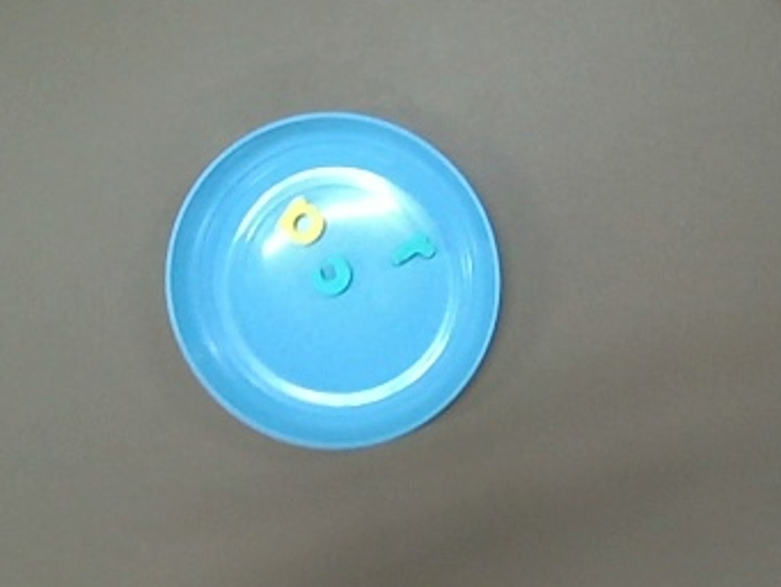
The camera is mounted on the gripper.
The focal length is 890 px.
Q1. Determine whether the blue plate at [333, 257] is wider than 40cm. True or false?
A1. False.

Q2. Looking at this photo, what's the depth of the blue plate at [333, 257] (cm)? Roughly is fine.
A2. The blue plate at [333, 257] appears at a camera distance of 54cm.

